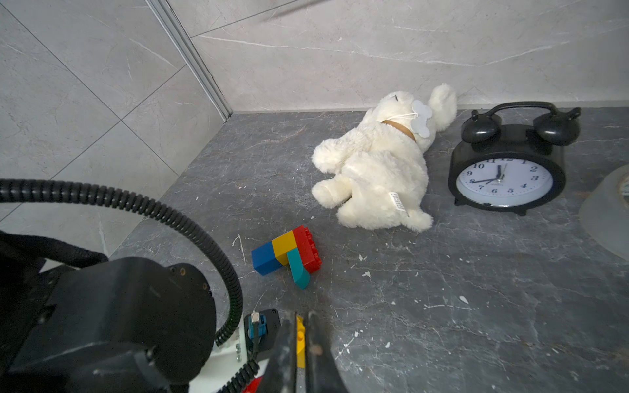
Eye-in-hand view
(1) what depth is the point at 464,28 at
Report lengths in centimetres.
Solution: 35.7 cm
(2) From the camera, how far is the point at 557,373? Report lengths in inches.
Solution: 8.0 in
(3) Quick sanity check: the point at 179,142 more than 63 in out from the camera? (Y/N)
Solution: N
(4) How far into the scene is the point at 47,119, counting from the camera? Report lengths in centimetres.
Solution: 49.5 cm
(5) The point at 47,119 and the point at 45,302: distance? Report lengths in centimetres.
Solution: 65.2 cm
